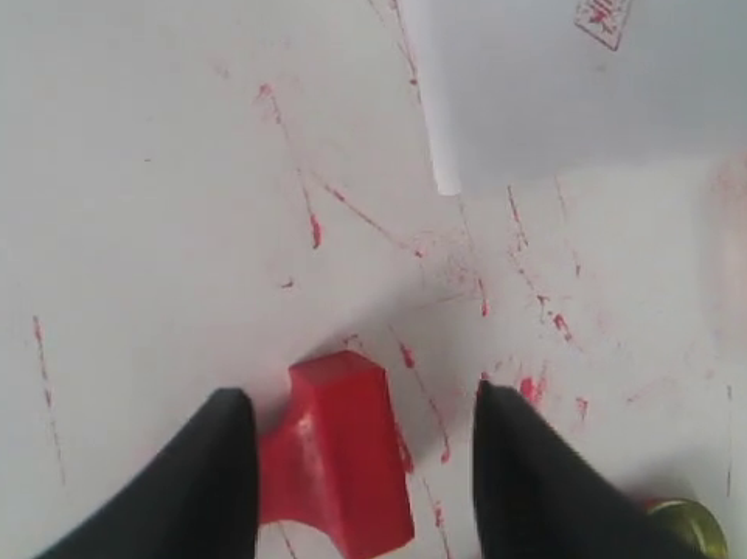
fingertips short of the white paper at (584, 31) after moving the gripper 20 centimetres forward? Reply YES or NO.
NO
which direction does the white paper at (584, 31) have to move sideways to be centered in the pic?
left
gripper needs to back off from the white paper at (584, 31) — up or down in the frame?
down
